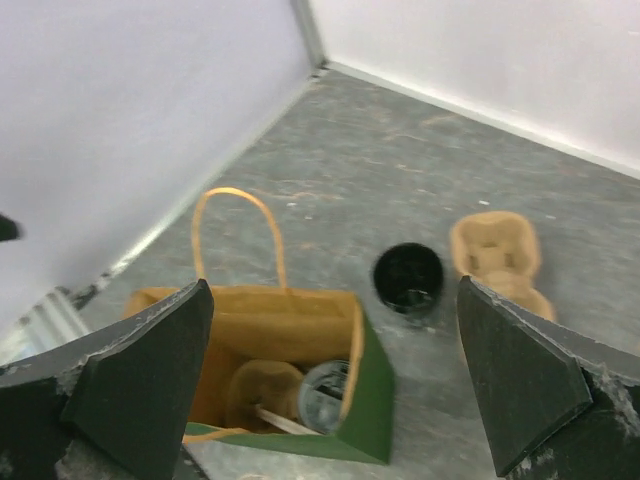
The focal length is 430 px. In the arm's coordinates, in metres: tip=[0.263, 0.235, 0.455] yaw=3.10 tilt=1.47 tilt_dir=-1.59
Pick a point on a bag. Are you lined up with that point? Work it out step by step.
Bag: at (282, 325)
Spot straight below the gripper: (420, 455)
Gap right in the image ≈ -0.112 m
Gap up in the image ≈ 0.097 m
Image right, in the arm's axes = (cos(yaw), sin(yaw)) = (cos(3.10), sin(3.10)) = (-0.999, 0.042)
Image up, in the arm's axes = (-sin(yaw), cos(yaw)) = (-0.042, -0.999)
Move = gap right × image right + gap up × image up = -0.112 × (-0.999, 0.042) + 0.097 × (-0.042, -0.999) = (0.108, -0.102) m
New position = tip + move = (0.263, 0.235) + (0.108, -0.102) = (0.371, 0.133) m
Distance to move = √(0.108² + (-0.102)²) = 0.149 m
Lined up (within 0.02 m)? 0.149 ≥ 0.02, so no
